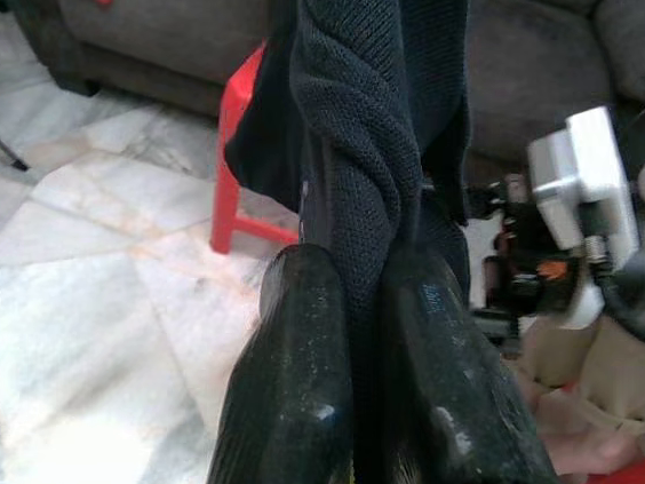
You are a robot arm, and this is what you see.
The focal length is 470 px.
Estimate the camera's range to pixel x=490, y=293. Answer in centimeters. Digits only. 25.2
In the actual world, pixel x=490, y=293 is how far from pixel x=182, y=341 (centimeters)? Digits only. 77.8
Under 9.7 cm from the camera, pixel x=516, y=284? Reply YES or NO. NO.
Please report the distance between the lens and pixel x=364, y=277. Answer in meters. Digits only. 0.078
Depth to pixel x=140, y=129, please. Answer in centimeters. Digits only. 130.8
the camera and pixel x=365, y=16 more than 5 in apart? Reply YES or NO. NO.
